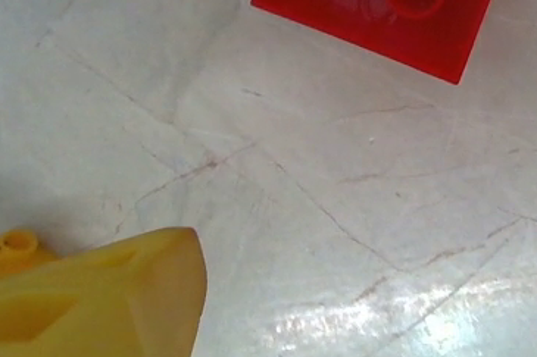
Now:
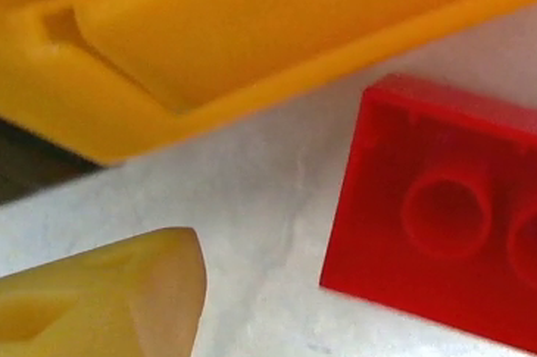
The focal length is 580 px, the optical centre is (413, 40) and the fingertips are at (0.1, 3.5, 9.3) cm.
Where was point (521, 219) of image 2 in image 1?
out of view
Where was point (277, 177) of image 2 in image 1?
out of view
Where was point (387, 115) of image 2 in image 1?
out of view
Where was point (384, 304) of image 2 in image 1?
[298, 22]
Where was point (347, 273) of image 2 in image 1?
out of view
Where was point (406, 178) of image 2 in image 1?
out of view
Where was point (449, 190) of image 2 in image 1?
out of view
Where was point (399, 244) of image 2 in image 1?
out of view
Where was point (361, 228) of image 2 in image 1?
out of view
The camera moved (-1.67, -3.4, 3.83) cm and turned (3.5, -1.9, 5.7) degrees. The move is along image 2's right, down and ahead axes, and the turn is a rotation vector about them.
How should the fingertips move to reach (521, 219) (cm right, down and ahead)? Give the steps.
Match in image 1: out of view, so can't triangulate
Depth ~ 8.2 cm
Right of the camera = (x - centre x) * depth / focal length = (521 - 413) * 8.2 / 580 = 1.5 cm
Down from the camera = (y - centre y) * depth / focal length = (219 - 40) * 8.2 / 580 = 2.5 cm
Offset = (right, down, depth) - fingertips = (1.5, 2.5, 8.2) - (0.1, 3.5, 9.3) = (1.4, -1.0, -1.1) cm
Between the fingers? maybe
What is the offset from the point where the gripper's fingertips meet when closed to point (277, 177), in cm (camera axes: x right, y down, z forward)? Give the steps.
Match in image 1: out of view, so can't triangulate
Depth ~ 11.2 cm
Right of the camera = (x - centre x) * depth / focal length = (277 - 413) * 11.2 / 580 = -2.6 cm
Down from the camera = (y - centre y) * depth / focal length = (177 - 40) * 11.2 / 580 = 2.6 cm
Offset = (right, down, depth) - fingertips = (-2.6, 2.6, 11.2) - (0.1, 3.5, 9.3) = (-2.7, -0.9, 1.9) cm
Between the fingers? no
